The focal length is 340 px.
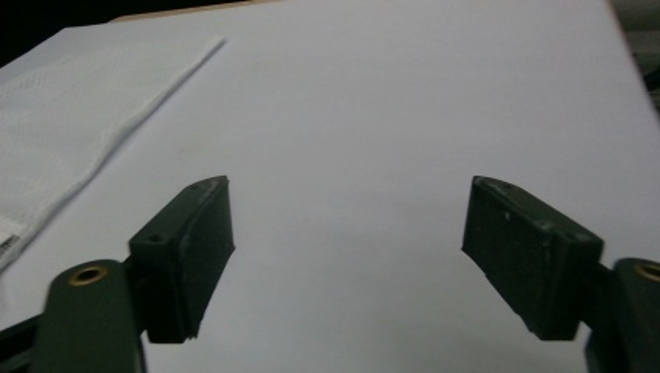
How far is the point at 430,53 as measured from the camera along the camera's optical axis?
0.915 ft

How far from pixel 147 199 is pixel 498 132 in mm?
235

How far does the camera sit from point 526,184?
0.170 meters

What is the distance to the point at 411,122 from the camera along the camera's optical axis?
0.225 meters

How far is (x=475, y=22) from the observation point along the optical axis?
0.296 metres

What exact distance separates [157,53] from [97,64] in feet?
0.376

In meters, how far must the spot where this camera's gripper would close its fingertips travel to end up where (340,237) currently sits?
0.067

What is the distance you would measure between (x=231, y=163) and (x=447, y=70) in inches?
6.89

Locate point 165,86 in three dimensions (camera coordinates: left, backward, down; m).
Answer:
(0.177, -0.364, -0.108)

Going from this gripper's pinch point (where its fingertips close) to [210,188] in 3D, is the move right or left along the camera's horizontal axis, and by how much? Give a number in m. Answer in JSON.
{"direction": "left", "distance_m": 0.039}

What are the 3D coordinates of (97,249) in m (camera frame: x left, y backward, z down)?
(0.149, -0.215, 0.041)

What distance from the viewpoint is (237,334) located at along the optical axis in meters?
0.153

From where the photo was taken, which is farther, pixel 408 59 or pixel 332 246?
pixel 408 59

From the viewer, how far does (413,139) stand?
213mm

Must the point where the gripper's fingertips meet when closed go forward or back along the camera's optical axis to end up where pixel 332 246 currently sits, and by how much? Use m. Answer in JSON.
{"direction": "forward", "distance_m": 0.061}

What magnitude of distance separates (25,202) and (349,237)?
0.273 meters

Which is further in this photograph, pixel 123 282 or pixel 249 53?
pixel 249 53

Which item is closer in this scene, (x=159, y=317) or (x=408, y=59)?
(x=159, y=317)

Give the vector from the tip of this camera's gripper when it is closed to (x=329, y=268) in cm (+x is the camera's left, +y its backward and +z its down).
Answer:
(0.9, -5.3, 3.3)

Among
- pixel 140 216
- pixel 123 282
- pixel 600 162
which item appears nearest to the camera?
pixel 123 282

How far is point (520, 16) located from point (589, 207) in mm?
207

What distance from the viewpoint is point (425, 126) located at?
0.716 ft

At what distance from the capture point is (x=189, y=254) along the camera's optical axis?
0.070m

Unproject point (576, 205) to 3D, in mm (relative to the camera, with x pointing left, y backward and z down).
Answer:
(-114, -155, 9)

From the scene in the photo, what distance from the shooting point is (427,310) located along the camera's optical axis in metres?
0.139

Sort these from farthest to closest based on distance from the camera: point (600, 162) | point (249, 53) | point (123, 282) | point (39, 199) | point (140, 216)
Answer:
point (249, 53) > point (39, 199) > point (140, 216) > point (600, 162) > point (123, 282)

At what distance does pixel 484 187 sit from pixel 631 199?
0.113 metres
